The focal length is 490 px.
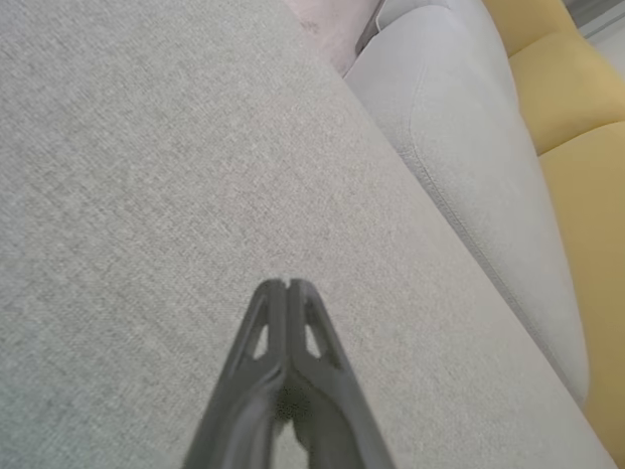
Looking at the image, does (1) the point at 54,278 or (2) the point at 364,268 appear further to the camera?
(2) the point at 364,268

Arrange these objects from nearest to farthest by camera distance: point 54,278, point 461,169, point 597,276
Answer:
point 54,278, point 461,169, point 597,276

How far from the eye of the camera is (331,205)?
0.861ft

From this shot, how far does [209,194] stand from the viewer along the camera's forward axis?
193 millimetres

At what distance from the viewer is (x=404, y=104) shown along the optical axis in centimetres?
71.3

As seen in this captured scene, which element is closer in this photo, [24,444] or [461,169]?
[24,444]

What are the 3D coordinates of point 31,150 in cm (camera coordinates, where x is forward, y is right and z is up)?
(14.4, -8.4, 2.5)

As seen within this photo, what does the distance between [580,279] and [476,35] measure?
80.7 cm

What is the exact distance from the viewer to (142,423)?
136 mm

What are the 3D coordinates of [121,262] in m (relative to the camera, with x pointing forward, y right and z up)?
(0.151, -0.060, -0.009)

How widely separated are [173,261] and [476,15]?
1987mm

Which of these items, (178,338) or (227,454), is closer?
(227,454)

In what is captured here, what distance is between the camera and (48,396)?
0.396 ft

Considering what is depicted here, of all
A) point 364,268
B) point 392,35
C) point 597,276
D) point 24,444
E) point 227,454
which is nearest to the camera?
point 227,454

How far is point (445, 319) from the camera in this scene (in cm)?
31.0

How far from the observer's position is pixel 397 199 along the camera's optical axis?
1.137 feet

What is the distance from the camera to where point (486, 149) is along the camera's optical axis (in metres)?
0.785

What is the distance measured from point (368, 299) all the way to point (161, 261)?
118mm

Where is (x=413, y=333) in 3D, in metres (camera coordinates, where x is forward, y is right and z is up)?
(0.268, 0.054, -0.054)

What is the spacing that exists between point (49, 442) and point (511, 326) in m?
0.393

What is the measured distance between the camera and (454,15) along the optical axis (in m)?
1.446

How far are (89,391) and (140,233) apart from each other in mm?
54

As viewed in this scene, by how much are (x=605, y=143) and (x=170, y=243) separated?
1595 mm
